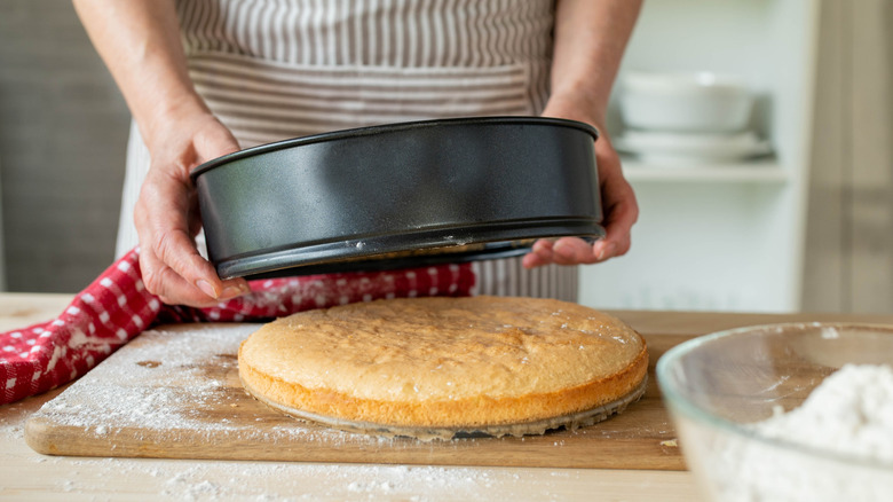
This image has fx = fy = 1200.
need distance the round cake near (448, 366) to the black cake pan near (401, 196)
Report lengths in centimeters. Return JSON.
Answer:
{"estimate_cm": 12}
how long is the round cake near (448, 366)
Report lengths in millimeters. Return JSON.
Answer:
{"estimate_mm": 272}
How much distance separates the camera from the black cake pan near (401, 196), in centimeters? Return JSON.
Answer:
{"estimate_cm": 74}
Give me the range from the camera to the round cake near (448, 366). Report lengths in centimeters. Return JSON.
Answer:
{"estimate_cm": 79}
